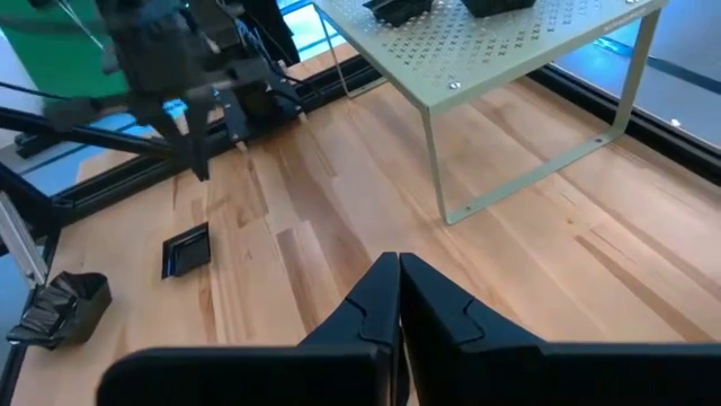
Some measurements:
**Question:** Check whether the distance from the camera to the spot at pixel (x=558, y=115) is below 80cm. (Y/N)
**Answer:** Y

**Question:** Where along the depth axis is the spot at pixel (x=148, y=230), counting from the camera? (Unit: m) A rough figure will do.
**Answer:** 0.50m

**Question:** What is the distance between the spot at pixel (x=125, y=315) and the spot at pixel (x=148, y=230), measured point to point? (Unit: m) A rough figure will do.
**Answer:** 0.13m

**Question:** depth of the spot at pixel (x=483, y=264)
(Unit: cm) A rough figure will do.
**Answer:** 35cm

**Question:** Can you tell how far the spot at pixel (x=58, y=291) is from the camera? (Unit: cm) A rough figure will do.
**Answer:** 42cm

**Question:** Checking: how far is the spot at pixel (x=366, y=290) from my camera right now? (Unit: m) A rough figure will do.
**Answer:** 0.08m

